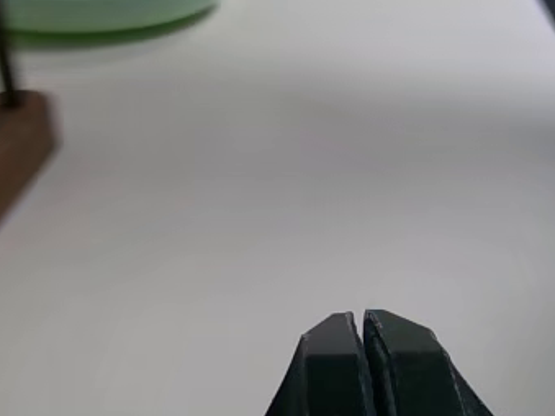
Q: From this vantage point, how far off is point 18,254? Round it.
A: around 19 cm
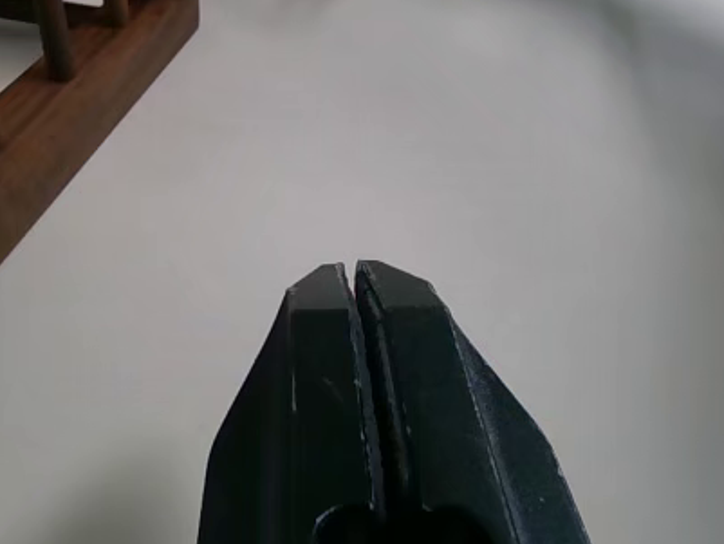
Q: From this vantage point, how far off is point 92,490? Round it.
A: around 13 cm
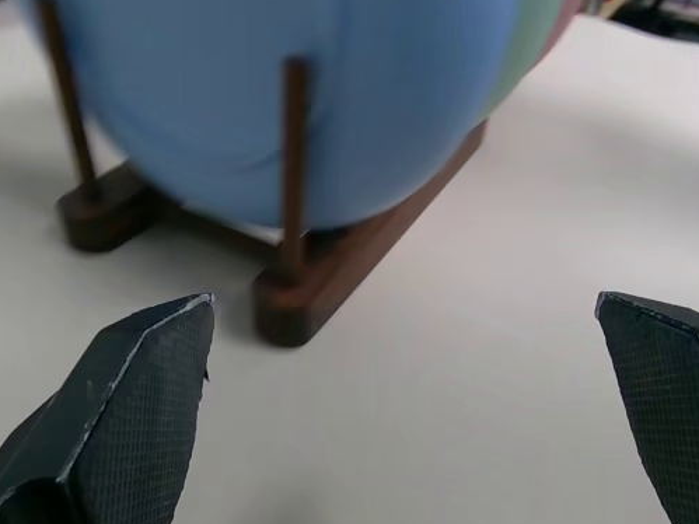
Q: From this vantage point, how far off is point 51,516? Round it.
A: around 6 cm
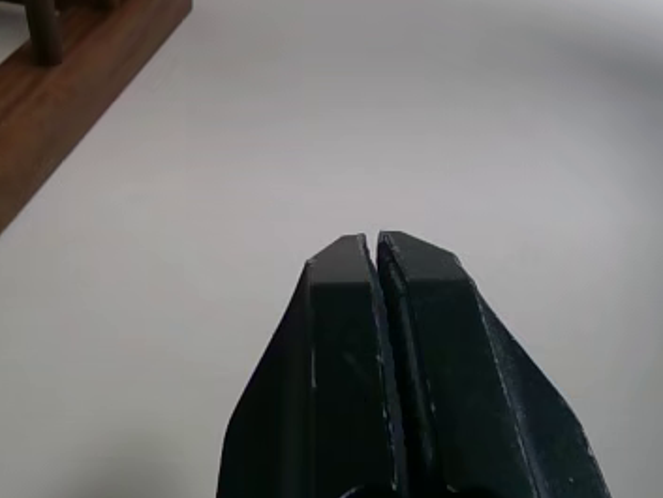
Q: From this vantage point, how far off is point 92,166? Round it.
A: around 20 cm
